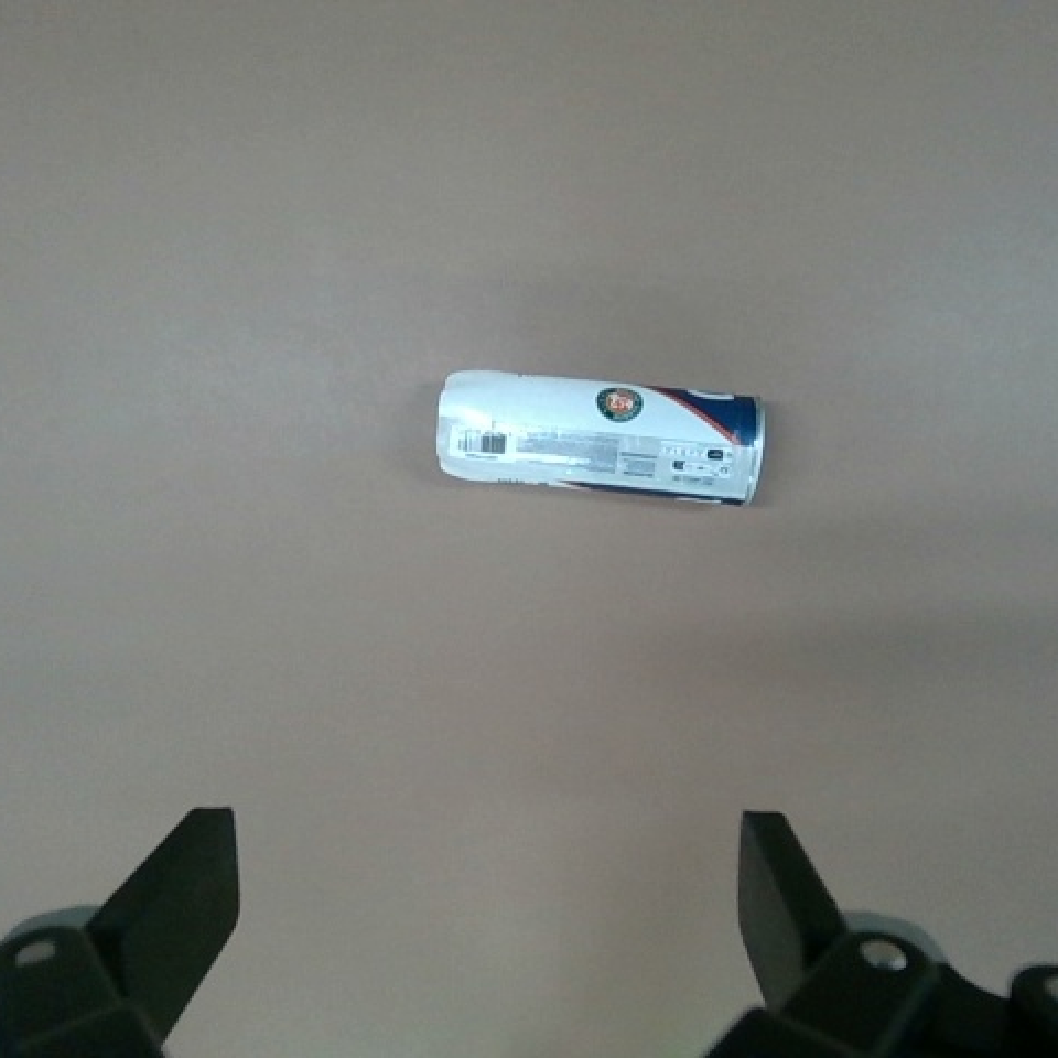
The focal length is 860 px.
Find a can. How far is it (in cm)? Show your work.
Pixel: (508, 428)
Opposite edges: (437, 421), (764, 451)
Span in pixels = √((764 - 437)² + (451 - 421)²) = 328 px
Physical span ≈ 21.1 cm
Depth = focal length · physical span / span in pixels = 860 · 21.1 / 328 = 55.3 cm
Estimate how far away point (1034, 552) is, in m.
0.614
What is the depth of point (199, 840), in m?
0.142
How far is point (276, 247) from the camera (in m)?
0.618
